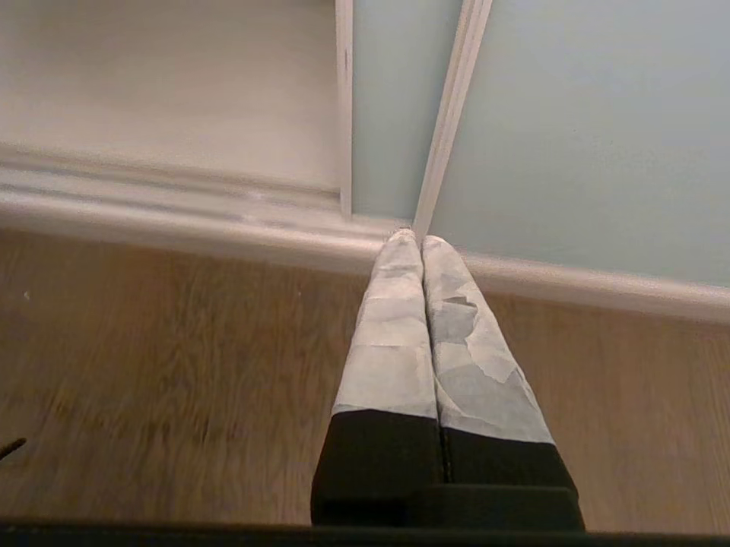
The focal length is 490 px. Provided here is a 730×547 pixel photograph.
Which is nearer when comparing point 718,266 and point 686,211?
point 686,211

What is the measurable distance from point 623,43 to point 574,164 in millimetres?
149

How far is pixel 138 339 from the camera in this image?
2.369ft

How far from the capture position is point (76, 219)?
2.495 feet

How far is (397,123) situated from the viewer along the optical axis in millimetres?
541

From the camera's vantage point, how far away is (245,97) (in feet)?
2.691

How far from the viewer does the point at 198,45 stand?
86.1 cm

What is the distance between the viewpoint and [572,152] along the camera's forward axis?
0.504m

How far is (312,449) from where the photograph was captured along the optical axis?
66.8 centimetres

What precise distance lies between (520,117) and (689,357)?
517 millimetres

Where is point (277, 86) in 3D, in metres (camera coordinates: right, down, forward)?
(-0.149, -0.318, 0.831)

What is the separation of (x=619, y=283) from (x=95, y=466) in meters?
0.799

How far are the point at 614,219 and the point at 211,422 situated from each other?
599mm

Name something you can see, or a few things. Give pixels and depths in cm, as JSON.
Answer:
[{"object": "wooden floor", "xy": [149, 365], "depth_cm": 70.8}]

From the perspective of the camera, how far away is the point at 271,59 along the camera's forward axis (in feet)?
2.804

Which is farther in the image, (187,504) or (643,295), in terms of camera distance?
(643,295)

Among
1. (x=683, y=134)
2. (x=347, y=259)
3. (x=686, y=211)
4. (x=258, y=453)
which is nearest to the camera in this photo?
(x=683, y=134)

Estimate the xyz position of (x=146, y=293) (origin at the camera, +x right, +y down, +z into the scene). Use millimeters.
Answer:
(-334, 31, 750)
